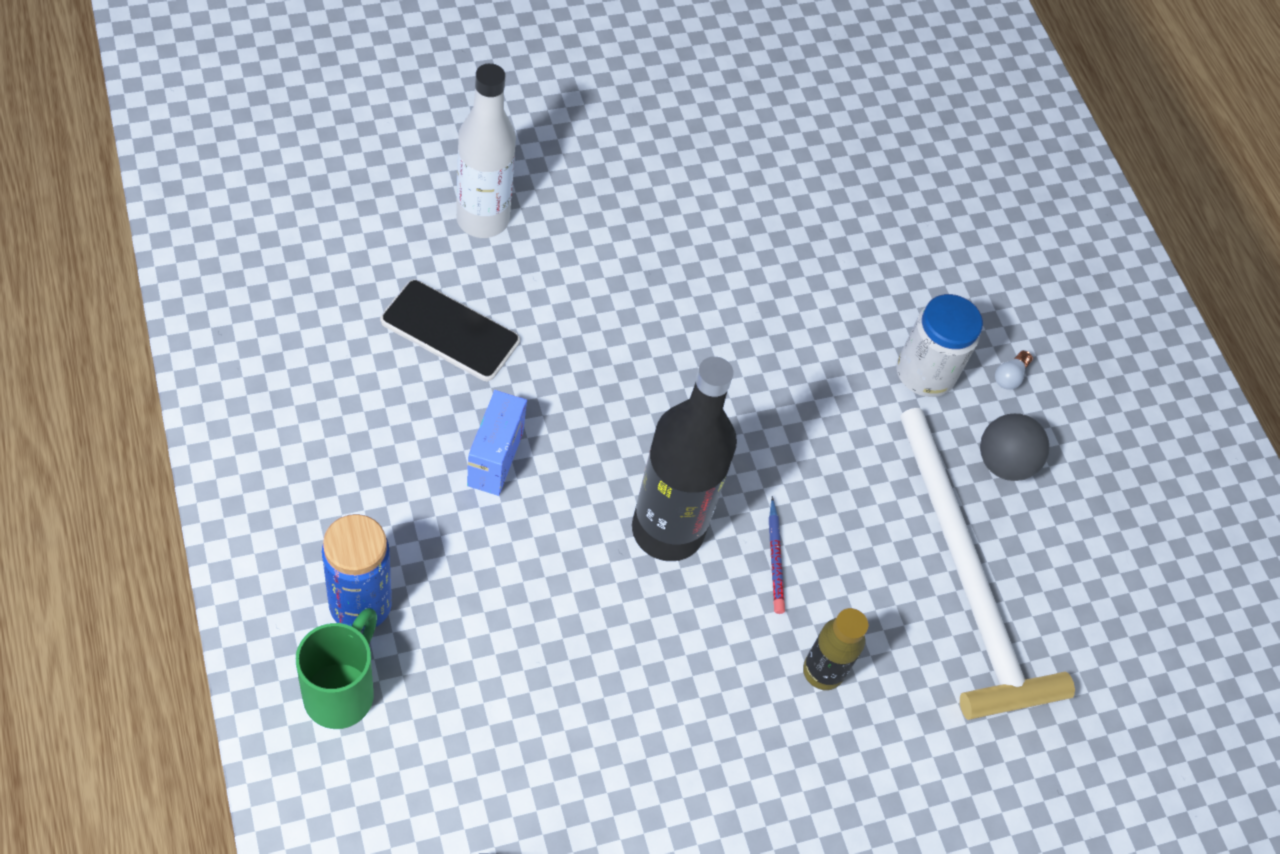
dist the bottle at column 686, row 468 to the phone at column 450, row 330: 0.38 m
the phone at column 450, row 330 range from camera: 1.67 m
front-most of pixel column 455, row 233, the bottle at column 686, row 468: the bottle at column 686, row 468
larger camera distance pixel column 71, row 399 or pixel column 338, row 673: pixel column 71, row 399
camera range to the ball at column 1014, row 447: 1.61 m
